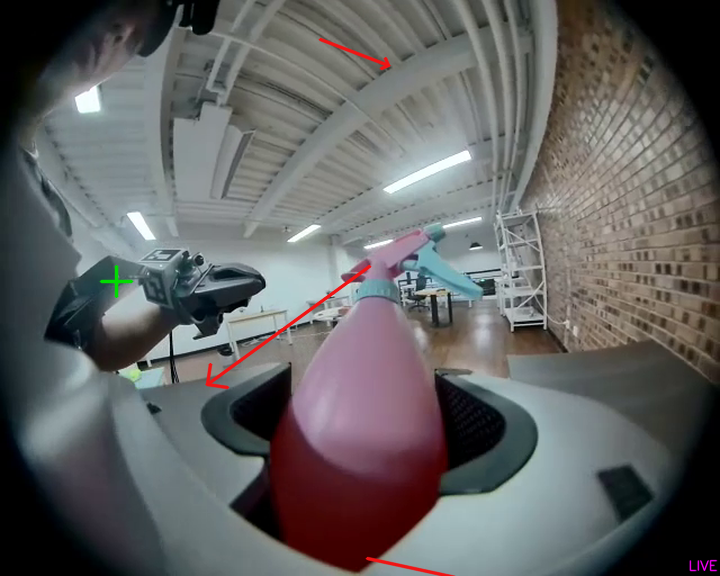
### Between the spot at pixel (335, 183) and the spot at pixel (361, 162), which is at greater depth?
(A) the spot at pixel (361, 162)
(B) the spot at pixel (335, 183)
B

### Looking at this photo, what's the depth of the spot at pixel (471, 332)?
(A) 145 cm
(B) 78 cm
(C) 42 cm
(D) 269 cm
D

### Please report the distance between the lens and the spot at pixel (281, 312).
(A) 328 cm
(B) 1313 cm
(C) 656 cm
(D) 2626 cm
A

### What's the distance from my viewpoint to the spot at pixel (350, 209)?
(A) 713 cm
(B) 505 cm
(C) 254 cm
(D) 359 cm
D

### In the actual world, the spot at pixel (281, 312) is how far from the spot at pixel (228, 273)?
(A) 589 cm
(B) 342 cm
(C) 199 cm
B

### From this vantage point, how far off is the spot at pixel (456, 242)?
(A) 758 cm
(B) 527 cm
B

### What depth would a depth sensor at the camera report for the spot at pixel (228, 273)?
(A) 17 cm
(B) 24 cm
B

